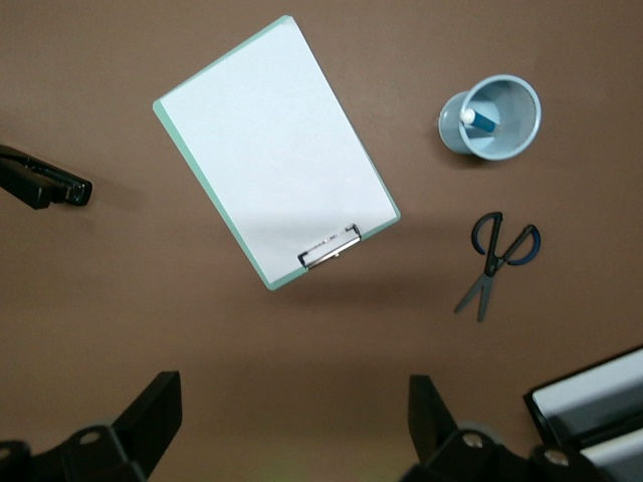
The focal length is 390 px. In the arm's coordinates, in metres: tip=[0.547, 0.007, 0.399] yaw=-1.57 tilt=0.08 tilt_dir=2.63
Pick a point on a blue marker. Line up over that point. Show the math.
Blue marker: at (469, 117)
Going straight down, the gripper lands at: (324, 233)
Offset right in the image ≈ 0.158 m
Offset up in the image ≈ 0.143 m
Image right, in the arm's axes = (cos(yaw), sin(yaw)) = (cos(-1.57), sin(-1.57)) = (0.001, -1.000)
Image up, in the arm's axes = (-sin(yaw), cos(yaw)) = (1.000, 0.001)
Move = offset right × image right + offset up × image up = 0.158 × (0.001, -1.000) + 0.143 × (1.000, 0.001) = (0.143, -0.158) m
Goal = tip + move = (0.547, 0.007) + (0.143, -0.158) = (0.690, -0.151) m
Distance to move = √(0.143² + (-0.158)²) = 0.213 m
Already lined up (within 0.02 m)? 0.213 ≥ 0.02, so no
